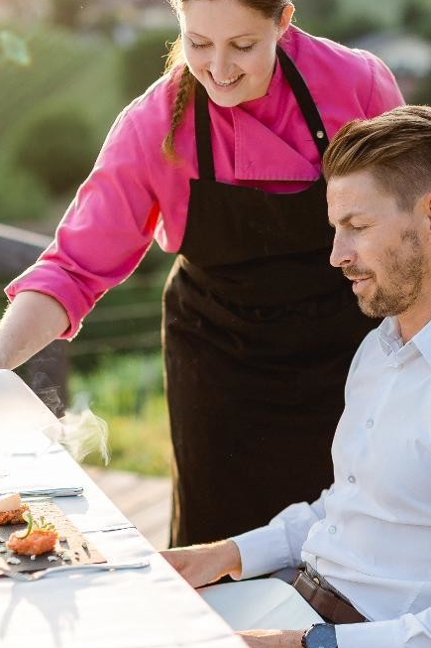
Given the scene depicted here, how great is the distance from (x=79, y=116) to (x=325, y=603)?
10.4 metres

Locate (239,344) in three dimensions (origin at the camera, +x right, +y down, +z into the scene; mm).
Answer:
(45, 39, 2106)

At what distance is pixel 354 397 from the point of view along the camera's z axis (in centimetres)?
175

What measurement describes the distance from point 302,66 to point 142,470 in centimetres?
328

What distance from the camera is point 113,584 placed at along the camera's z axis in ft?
4.28

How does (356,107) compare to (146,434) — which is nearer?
(356,107)

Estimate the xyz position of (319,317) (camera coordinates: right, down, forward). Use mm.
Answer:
(194, -13, 2088)

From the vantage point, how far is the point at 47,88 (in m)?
11.5

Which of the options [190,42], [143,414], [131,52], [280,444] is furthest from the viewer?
[131,52]

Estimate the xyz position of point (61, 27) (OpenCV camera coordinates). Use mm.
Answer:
(-1453, -2803, 10624)

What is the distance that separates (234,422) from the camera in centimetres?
215

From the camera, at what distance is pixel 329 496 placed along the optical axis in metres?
1.70

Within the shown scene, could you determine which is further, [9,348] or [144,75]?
[144,75]

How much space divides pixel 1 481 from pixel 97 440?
192 mm

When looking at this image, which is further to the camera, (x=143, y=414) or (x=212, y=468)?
(x=143, y=414)

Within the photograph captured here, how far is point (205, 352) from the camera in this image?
2160 mm

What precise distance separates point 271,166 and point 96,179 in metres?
0.32

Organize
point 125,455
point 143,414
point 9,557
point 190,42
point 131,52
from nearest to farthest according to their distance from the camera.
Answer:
point 9,557 < point 190,42 < point 125,455 < point 143,414 < point 131,52

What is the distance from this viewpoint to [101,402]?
723 cm

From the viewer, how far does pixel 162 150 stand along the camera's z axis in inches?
78.4

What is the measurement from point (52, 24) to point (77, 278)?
9.14 m

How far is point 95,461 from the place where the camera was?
16.0 feet
